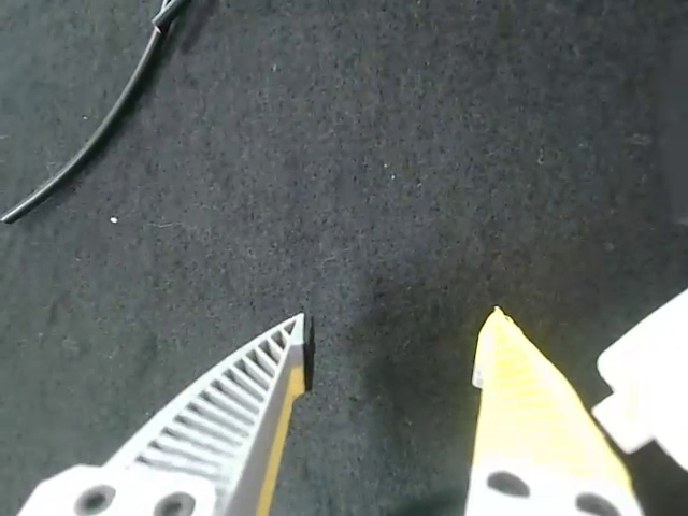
Distance from camera to the white outlet socket near column 656, row 371: does it exceed 50 mm? Reply YES or NO. YES.
Distance from camera to point column 79, row 220: does it exceed 90 mm? Reply YES or NO. YES.
Distance from camera to point column 177, row 442: does it exceed 200 mm? Reply YES or NO. NO.
Distance from camera to point column 513, row 431: does it exceed 40 mm? Reply YES or NO. YES.
Distance from camera to point column 124, row 117: does it exceed 81 mm? Reply YES or NO. YES.
